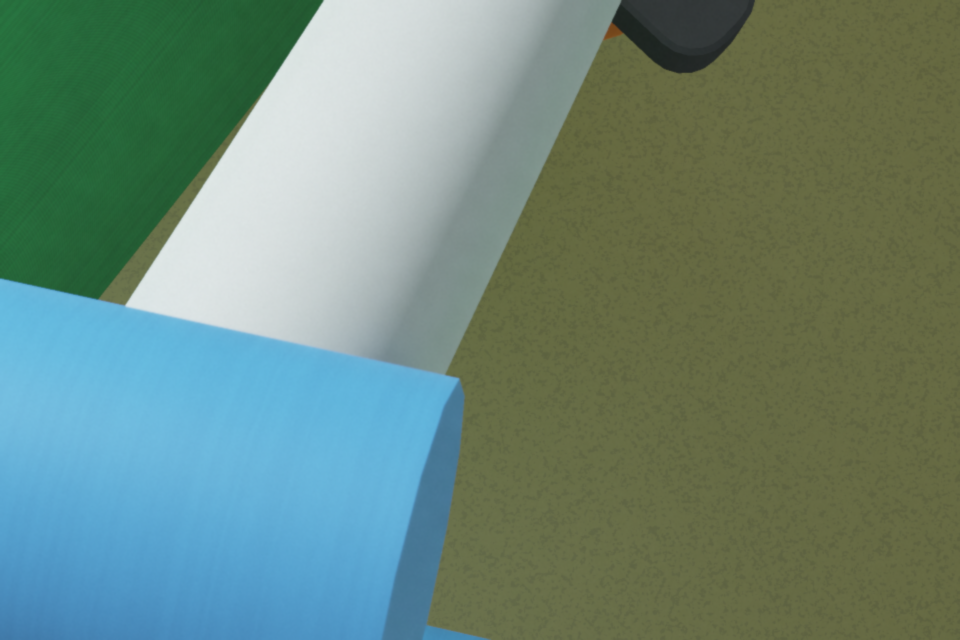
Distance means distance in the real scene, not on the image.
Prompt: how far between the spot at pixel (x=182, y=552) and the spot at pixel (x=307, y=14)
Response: Around 24.5in.

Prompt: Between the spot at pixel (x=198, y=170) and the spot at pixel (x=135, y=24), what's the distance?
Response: Around 4.9in.

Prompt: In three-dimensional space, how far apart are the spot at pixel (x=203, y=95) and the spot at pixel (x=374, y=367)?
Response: Around 21.3in.

